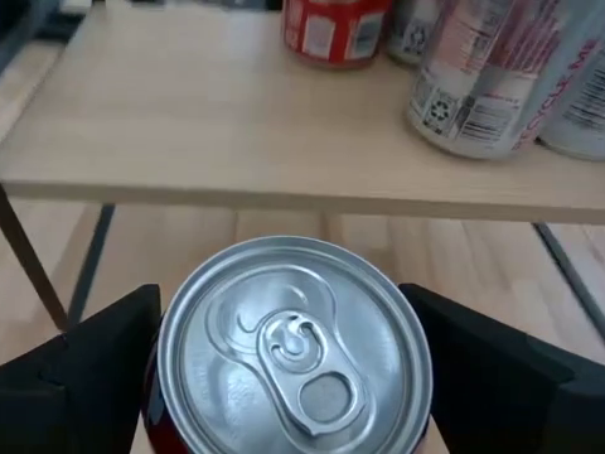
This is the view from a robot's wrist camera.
<question>To touch the white can located at (594,130) and then the silver can located at (412,20), should the gripper travel to the left or right?
1: left 2: right</question>
<answer>1</answer>
<question>Starting at the silver can located at (412,20) in the picture, which direction, left or right, leads horizontally to the white can located at (594,130)?
1: left 2: right</question>
<answer>2</answer>
